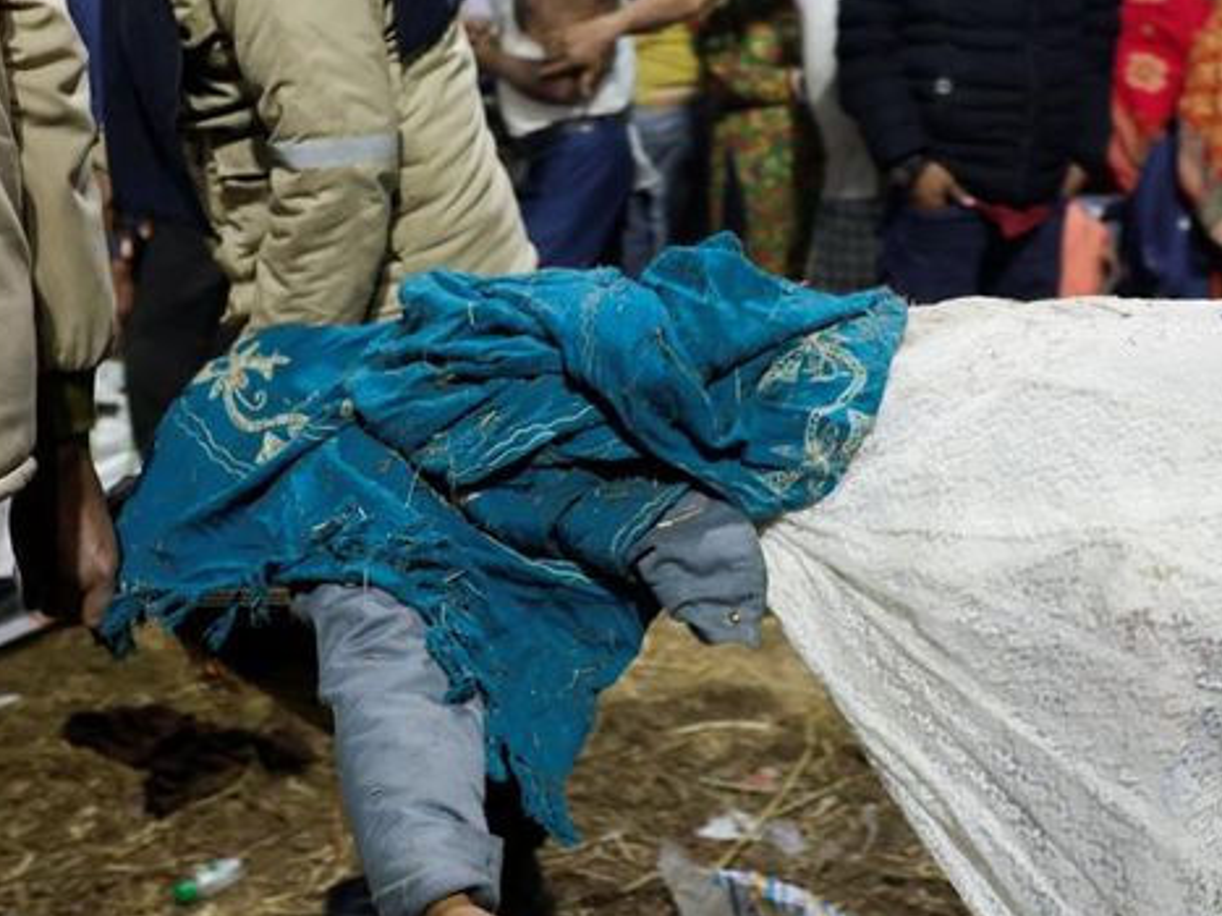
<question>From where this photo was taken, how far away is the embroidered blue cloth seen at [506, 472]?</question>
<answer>Approximately 158 centimeters.</answer>
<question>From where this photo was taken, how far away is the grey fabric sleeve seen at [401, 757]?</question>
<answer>Approximately 138 centimeters.</answer>
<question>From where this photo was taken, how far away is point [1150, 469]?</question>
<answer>Approximately 143 centimeters.</answer>
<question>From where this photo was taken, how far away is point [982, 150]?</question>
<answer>Approximately 329 centimeters.</answer>
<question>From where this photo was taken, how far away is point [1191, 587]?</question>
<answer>Approximately 138 centimeters.</answer>
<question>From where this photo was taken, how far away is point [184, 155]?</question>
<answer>Approximately 231 centimeters.</answer>
